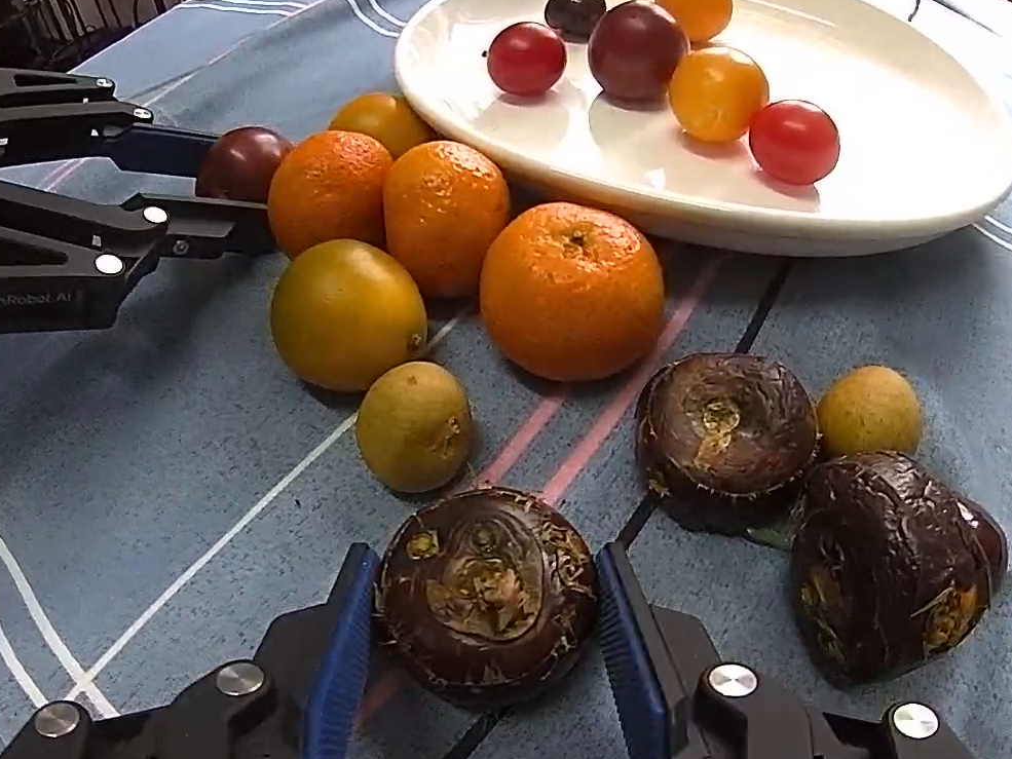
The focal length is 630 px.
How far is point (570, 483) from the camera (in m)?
0.142
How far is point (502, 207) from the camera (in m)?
0.159
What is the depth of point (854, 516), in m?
0.095
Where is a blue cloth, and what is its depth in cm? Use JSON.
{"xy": [53, 515], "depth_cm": 14.2}
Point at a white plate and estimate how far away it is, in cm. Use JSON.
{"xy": [933, 153], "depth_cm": 19.4}
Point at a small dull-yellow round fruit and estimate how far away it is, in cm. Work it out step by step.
Location: (413, 430)
Edge pixels: (357, 442), (469, 414)
Apparent size = √((469 - 357)² + (442 - 414)²) = 115 px
Physical size ≈ 2.5 cm
Depth = focal length × physical size / apparent size = 630 × 2.5 / 115 = 13.7 cm
